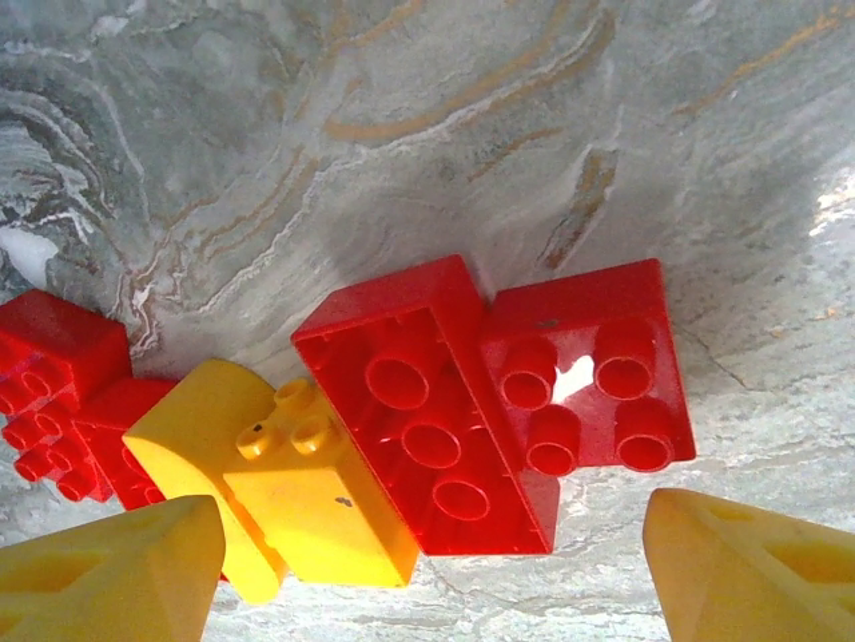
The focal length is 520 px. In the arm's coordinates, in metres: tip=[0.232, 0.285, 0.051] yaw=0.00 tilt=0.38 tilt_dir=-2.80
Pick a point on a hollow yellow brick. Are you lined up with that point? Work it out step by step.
Hollow yellow brick: pixel (298, 474)
Spot straight below the gripper: (460, 459)
Offset right in the image ≈ -0.031 m
Offset up in the image ≈ -0.003 m
Image right, in the arm's axes = (cos(yaw), sin(yaw)) = (cos(0.00), sin(0.00)) = (1.000, 0.000)
Image up, in the arm's axes = (-sin(yaw), cos(yaw)) = (0.000, 1.000)
Move = offset right × image right + offset up × image up = -0.031 × (1.000, 0.000) + (-0.003) × (0.000, 1.000) = (-0.031, -0.003) m
Goal = tip + move = (0.232, 0.285) + (-0.031, -0.003) = (0.201, 0.282) m
Distance to move = √((-0.031)² + (-0.003)²) = 0.031 m
Lined up (within 0.02 m)? 0.031 ≥ 0.02, so no
